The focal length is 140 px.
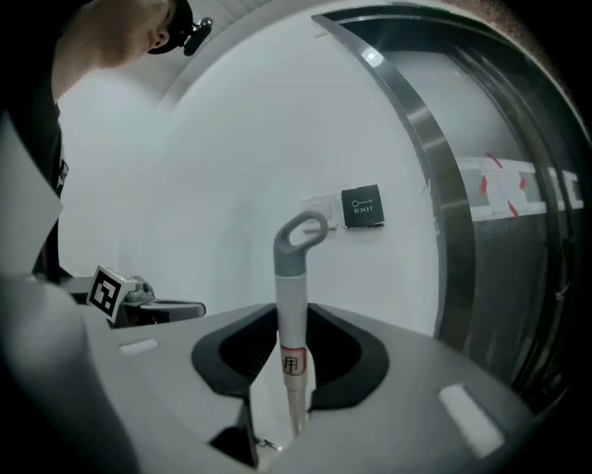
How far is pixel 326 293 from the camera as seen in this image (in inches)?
12.30

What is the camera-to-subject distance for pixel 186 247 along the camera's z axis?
1.955ft

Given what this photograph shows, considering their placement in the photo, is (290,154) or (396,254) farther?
(290,154)

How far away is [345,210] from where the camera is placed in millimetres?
306

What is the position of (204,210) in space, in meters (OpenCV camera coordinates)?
(-0.399, -0.108, 0.538)

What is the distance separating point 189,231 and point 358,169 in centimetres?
74.9

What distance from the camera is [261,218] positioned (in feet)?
1.343

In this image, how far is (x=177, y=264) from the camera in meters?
0.645

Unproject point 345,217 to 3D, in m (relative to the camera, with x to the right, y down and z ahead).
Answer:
(0.110, -0.042, 0.305)

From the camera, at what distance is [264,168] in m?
0.422

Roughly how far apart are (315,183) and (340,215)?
0.105 m

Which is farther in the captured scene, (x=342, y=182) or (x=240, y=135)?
(x=240, y=135)

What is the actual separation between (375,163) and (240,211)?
421 millimetres

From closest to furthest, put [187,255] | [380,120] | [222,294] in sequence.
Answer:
[380,120]
[222,294]
[187,255]

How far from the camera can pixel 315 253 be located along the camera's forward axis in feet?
1.089

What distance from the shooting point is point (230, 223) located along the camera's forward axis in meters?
0.464

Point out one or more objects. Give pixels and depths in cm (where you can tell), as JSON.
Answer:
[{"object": "exit plate", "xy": [361, 208], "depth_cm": 29.1}, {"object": "broom", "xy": [289, 279]}, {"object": "white wall", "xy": [186, 168], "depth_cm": 67.1}]

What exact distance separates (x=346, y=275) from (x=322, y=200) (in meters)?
0.186
